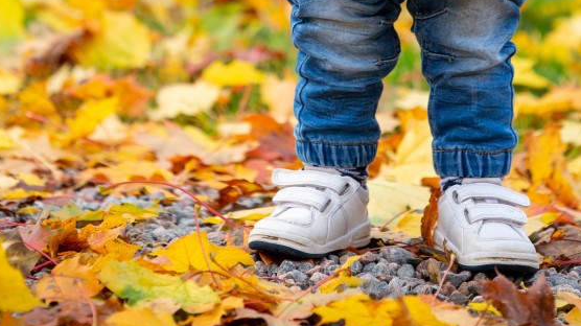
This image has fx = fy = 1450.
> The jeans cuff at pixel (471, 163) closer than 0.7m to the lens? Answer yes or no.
No
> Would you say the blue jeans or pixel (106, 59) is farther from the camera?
Looks like pixel (106, 59).
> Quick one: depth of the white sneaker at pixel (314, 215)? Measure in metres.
It's about 1.48m away.
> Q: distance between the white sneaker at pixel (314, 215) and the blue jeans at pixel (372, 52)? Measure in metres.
They're about 0.18m apart.
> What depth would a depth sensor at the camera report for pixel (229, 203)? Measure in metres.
Roughly 1.64m from the viewpoint.
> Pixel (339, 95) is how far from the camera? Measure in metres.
Roughly 1.51m.
